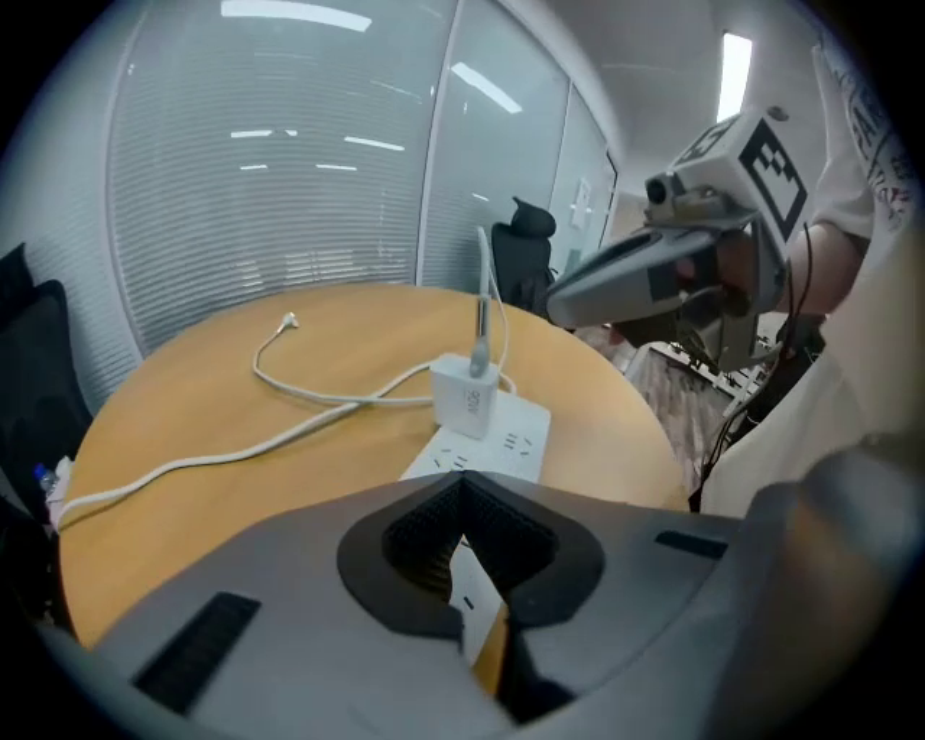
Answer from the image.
How broad is the charger near (464, 399), in millimeters? Just the number. 46
depth of the charger near (464, 399)
Give it in millimeters. Just the number. 152
